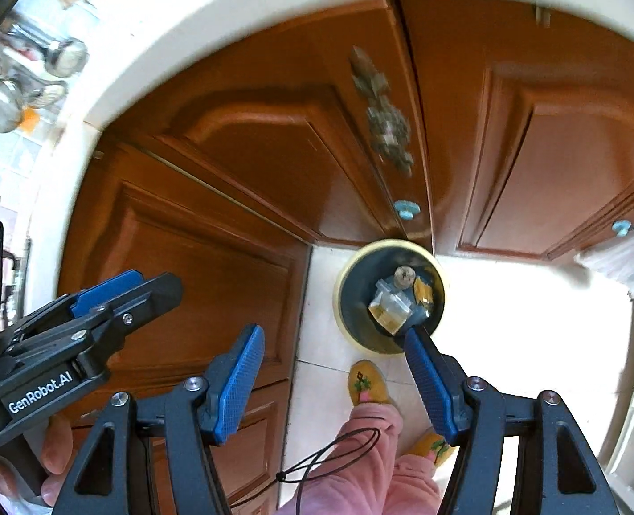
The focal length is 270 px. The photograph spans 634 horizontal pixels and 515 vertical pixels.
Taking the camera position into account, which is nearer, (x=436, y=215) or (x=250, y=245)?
(x=436, y=215)

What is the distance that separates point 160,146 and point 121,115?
8.8 cm

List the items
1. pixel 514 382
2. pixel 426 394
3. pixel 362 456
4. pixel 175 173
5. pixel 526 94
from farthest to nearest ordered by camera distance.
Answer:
pixel 514 382 > pixel 362 456 > pixel 175 173 > pixel 526 94 > pixel 426 394

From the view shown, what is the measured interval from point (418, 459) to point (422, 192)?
652 millimetres

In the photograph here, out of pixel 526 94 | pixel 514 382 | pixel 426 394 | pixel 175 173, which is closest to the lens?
pixel 426 394

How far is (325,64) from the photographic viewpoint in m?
0.174

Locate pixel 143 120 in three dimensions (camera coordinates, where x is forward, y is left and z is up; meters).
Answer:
(0.260, 0.213, 0.167)

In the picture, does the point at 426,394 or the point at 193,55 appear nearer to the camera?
the point at 426,394

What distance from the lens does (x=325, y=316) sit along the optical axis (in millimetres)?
857

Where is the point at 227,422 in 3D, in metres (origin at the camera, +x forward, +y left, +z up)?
(0.066, 0.026, -0.046)

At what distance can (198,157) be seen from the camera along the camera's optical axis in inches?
14.53

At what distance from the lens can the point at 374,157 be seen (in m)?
0.309

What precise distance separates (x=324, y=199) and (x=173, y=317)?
337 mm

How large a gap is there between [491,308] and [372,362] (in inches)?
14.78

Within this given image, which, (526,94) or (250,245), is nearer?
(526,94)

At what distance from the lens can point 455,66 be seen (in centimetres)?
15.1

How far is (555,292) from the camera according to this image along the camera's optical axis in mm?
575

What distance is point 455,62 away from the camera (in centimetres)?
14.8

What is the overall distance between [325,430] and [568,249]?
0.867m

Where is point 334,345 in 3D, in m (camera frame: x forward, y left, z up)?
(0.827, -0.054, -0.273)

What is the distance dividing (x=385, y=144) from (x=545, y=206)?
29.0 centimetres

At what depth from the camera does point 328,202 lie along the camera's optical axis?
0.490 metres

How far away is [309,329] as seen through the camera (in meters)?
0.866
